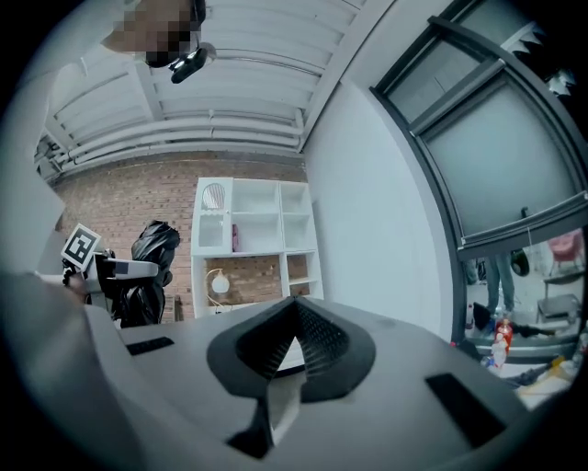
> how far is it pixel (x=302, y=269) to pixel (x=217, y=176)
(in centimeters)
143.5 centimeters.
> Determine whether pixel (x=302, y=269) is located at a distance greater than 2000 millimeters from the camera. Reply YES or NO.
NO.
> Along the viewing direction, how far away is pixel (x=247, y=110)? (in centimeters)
138.8 centimeters.
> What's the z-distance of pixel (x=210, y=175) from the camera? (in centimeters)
141.2 centimeters.
